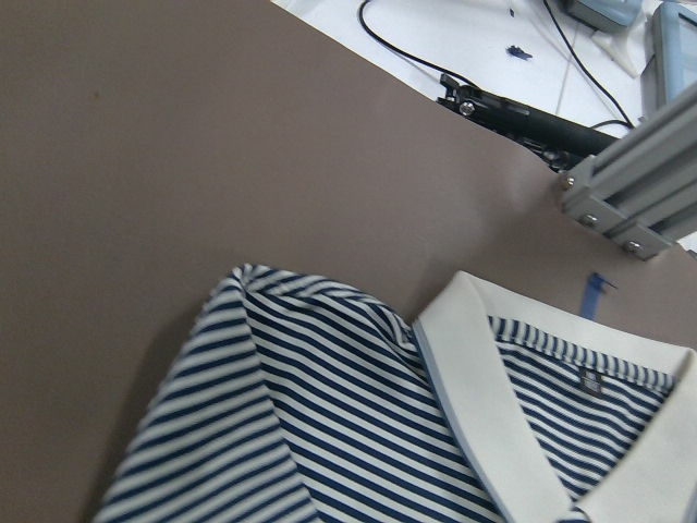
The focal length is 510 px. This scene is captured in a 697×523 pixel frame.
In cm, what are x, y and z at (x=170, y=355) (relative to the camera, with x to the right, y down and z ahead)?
(-7.2, 3.7, 20.4)

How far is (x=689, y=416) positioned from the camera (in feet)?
0.870

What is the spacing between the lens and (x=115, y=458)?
18.4 centimetres

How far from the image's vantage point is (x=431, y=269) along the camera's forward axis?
10.12 inches

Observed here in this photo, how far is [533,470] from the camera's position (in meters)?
0.224

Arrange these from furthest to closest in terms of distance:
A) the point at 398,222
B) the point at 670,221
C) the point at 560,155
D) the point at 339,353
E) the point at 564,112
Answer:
the point at 564,112, the point at 560,155, the point at 670,221, the point at 398,222, the point at 339,353

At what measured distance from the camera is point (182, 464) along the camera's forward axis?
18.8 centimetres

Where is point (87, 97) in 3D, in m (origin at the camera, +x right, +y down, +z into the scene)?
(-0.124, -0.079, 0.240)

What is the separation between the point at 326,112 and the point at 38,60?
0.142 metres

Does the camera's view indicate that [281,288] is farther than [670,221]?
No

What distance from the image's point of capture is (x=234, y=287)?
22.0 cm

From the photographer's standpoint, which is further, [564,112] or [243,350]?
[564,112]

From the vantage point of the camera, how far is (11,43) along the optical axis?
24.1cm

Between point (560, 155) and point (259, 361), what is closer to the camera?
point (259, 361)

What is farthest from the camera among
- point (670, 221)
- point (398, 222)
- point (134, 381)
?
point (670, 221)

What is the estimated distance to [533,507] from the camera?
21.9 cm

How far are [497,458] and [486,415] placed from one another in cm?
1.8

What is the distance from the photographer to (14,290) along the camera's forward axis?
0.197 meters

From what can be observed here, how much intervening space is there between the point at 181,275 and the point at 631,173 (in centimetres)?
24.3

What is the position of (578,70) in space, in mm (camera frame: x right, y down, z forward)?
(244, -207, 538)

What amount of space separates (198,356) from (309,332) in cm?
4.7

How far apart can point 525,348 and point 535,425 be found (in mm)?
37

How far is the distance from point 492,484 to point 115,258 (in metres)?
0.186
